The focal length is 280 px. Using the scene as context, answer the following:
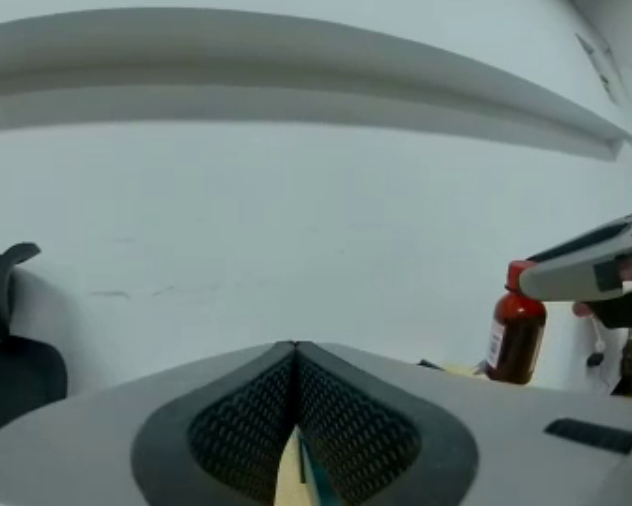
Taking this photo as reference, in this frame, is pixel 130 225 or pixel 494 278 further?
pixel 494 278

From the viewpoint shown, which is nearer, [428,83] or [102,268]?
[102,268]

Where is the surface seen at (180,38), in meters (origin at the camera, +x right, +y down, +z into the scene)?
(-0.278, -0.433, 0.436)

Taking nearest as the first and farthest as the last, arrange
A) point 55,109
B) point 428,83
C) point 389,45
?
point 55,109, point 389,45, point 428,83

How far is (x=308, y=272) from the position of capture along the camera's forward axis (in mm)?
578

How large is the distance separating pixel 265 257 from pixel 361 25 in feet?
1.77

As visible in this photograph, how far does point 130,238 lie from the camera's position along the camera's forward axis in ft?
1.53

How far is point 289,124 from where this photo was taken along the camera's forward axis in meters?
0.59

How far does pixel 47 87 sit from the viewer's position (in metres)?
0.40

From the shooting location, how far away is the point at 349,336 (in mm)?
598

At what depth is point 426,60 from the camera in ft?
2.03

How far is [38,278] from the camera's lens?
0.40m

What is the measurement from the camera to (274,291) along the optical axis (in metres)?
0.55

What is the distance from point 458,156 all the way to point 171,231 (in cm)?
79.1

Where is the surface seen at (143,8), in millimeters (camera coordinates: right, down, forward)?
(-313, -432, 337)

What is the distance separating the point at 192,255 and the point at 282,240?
178 mm

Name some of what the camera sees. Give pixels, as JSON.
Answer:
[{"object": "bottle", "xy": [512, 330]}]

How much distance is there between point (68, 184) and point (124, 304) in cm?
26.3
